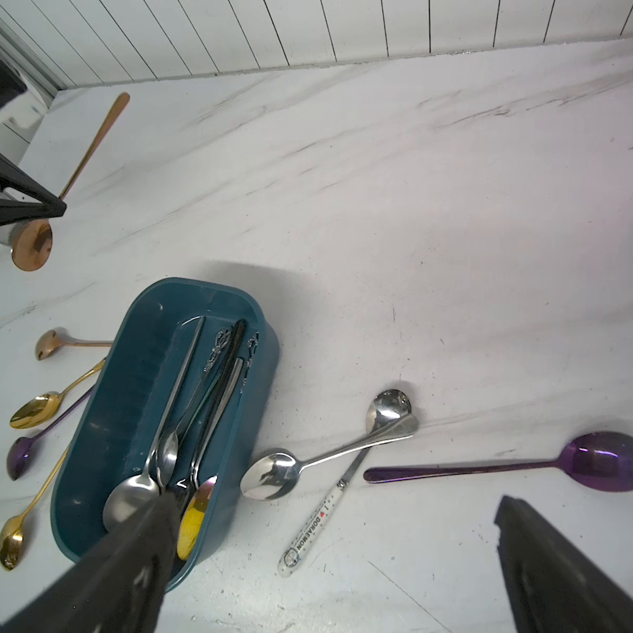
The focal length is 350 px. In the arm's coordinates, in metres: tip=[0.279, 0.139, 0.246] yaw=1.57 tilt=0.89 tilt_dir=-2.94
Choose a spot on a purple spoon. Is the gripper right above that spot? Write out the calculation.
Purple spoon: at (604, 460)
Where the gripper would land: (404, 492)
Error right in the picture ≈ 0.145 m
Error up in the picture ≈ 0.022 m
Picture right, in the arm's axes = (cos(yaw), sin(yaw)) = (cos(1.57), sin(1.57)) = (0.001, 1.000)
Picture up, in the arm's axes = (-sin(yaw), cos(yaw)) = (-1.000, 0.001)
Move = error right × picture right + error up × picture up = 0.145 × (0.001, 1.000) + 0.022 × (-1.000, 0.001) = (-0.022, 0.145) m
Goal = tip + move = (0.279, 0.139) + (-0.022, 0.145) = (0.257, 0.284) m
Distance to move = √((-0.022)² + 0.145²) = 0.147 m
Lined up (within 0.02 m)? 0.147 ≥ 0.02, so no
